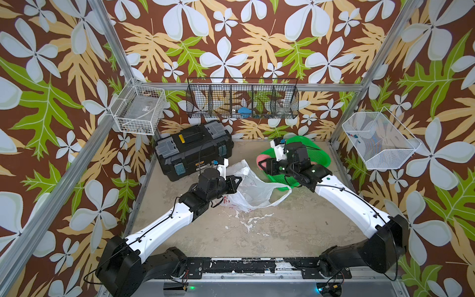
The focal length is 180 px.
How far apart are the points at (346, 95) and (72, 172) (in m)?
1.283
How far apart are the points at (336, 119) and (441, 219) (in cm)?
71.3
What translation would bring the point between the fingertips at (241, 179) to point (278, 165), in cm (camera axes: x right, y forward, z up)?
13.7, -8.4, 6.3
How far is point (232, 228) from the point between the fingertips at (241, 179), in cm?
26.5
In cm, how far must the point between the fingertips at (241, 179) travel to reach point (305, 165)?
27.6
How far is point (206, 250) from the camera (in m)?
0.809
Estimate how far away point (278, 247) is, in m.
0.813
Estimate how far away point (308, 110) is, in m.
1.092
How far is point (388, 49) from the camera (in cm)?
80.1
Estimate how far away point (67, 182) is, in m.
0.546
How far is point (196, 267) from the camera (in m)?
0.755
